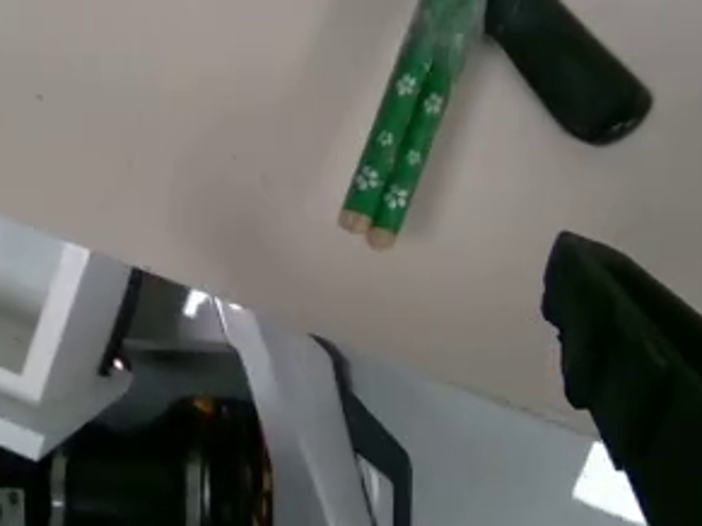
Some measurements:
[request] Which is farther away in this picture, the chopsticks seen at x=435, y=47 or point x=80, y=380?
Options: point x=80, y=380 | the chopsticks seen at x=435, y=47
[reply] point x=80, y=380
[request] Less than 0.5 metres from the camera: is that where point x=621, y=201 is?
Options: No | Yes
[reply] Yes
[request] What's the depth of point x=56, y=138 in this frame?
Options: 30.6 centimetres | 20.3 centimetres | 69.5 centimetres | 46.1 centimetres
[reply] 20.3 centimetres
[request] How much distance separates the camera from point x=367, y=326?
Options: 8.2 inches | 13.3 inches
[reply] 8.2 inches
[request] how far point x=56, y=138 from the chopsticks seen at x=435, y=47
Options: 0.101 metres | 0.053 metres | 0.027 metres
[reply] 0.101 metres
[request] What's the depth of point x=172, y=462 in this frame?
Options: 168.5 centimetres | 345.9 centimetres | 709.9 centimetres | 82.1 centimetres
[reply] 82.1 centimetres
